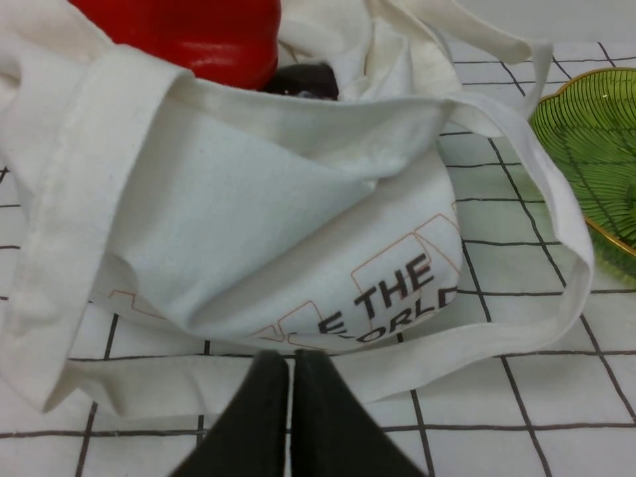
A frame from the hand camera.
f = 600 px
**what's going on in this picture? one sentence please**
a white cloth bag with printed lettering lies on a surface with a dark grid pattern, with a shiny red object and something dark in or behind it and a green ribbed glass dish off to the right.

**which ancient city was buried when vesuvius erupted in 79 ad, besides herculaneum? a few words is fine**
pompeii

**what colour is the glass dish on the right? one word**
green

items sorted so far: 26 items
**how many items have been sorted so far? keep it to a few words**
26 items

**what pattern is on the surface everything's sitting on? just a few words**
dark grid lines on white

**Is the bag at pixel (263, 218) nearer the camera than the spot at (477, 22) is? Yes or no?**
Yes.

